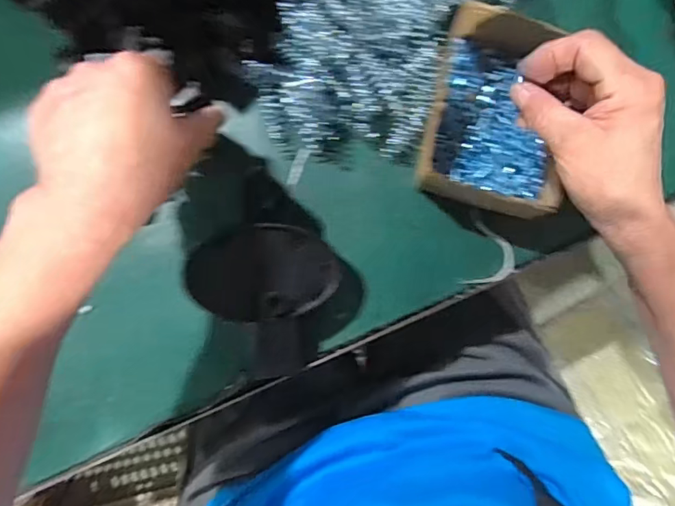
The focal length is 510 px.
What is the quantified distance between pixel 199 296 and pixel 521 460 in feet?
0.890

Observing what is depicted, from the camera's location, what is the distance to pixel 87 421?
37.9cm

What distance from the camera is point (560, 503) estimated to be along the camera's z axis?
1.172 feet

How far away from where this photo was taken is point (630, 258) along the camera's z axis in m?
0.276

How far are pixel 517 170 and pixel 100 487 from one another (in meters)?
1.092

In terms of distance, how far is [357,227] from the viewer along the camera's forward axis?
0.387 m

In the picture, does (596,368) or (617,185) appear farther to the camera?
(596,368)

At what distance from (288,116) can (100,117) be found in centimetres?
14.0

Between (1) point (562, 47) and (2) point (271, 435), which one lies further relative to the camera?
(2) point (271, 435)

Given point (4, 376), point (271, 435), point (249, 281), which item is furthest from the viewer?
point (271, 435)

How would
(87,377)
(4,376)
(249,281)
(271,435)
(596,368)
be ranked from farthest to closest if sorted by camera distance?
(596,368) → (271,435) → (87,377) → (249,281) → (4,376)

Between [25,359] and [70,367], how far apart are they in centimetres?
15.0

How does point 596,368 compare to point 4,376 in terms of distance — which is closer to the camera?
point 4,376

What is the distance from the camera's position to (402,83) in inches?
14.35

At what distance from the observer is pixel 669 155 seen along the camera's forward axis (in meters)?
0.384

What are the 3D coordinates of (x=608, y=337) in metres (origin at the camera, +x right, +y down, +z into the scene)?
(0.301, 0.093, 0.526)

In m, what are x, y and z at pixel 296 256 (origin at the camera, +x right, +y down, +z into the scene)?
(-0.026, 0.002, 0.353)

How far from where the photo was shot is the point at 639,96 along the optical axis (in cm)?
24.8

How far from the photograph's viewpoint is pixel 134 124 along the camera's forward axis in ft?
0.885

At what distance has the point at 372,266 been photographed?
1.270ft

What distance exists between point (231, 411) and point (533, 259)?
0.283 metres

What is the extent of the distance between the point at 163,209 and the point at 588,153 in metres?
0.297

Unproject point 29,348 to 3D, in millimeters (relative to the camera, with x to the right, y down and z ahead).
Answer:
(-136, 43, 245)
